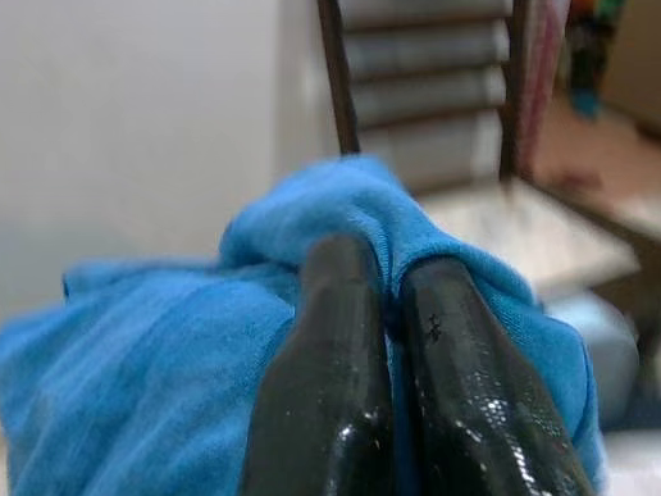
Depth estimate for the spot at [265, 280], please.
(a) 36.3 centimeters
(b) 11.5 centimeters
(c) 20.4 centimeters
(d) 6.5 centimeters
b
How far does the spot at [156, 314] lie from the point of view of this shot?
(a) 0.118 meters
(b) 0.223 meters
a
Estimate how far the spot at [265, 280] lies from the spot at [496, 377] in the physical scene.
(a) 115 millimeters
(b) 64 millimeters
b
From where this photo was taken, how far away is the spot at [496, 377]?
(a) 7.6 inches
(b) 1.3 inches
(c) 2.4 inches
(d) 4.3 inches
c
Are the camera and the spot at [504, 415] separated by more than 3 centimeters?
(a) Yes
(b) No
a
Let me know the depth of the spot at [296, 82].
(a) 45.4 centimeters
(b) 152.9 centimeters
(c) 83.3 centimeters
c
